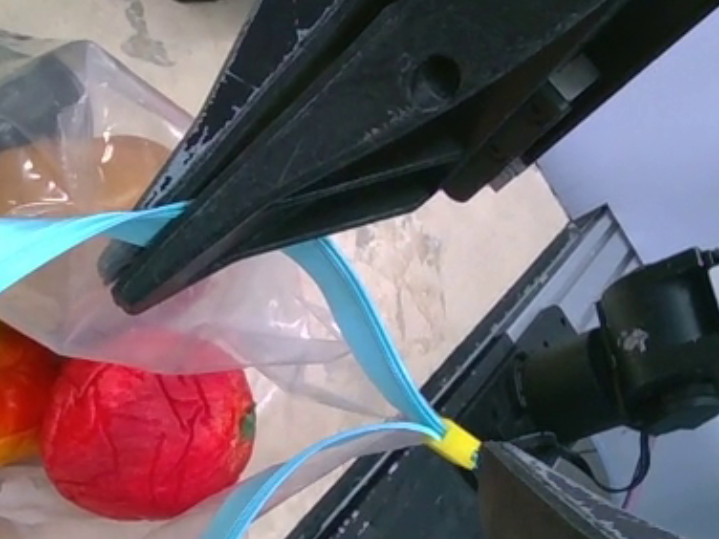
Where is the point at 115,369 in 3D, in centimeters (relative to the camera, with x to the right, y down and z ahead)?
(-7.5, 3.1, 24.4)

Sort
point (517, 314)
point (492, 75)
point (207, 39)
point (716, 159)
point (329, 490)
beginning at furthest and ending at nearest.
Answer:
point (716, 159), point (517, 314), point (207, 39), point (329, 490), point (492, 75)

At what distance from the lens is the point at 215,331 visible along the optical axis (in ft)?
0.716

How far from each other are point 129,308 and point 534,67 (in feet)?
0.308

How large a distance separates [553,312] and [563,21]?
52.4 centimetres

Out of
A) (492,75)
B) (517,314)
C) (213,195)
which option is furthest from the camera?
(517,314)

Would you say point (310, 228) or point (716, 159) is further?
point (716, 159)

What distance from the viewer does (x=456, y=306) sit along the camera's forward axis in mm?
564

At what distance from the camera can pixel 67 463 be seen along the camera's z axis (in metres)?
0.238

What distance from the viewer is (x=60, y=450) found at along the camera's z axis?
23.9cm

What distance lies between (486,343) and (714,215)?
0.312 m

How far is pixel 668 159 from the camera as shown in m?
0.762

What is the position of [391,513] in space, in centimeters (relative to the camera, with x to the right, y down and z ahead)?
(1.6, 12.8, 42.9)

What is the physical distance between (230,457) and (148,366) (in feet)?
0.186

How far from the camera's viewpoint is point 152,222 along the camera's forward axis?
15.9 cm

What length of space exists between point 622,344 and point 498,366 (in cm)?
9.6

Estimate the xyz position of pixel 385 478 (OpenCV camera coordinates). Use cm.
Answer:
(1.3, 11.2, 43.8)

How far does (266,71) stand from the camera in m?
0.152

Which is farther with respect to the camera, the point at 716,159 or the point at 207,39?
the point at 716,159

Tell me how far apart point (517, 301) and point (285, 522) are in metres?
0.298

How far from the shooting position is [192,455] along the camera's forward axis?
24.6cm

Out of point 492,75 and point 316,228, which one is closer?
point 492,75

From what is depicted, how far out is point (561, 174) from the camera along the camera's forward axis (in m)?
0.812
